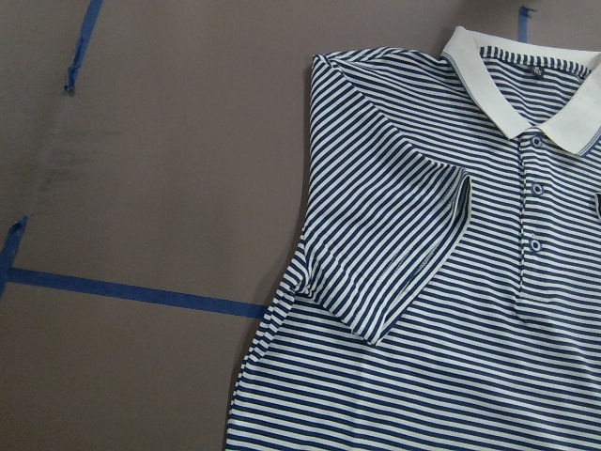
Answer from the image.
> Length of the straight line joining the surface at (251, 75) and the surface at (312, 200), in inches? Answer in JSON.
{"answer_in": 4.9}
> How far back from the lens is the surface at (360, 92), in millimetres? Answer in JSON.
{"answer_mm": 380}
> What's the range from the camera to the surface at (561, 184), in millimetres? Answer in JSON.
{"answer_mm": 391}
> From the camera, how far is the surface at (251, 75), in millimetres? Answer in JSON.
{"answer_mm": 376}
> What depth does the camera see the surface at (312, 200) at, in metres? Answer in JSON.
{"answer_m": 0.346}
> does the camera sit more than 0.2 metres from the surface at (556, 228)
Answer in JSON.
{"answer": true}
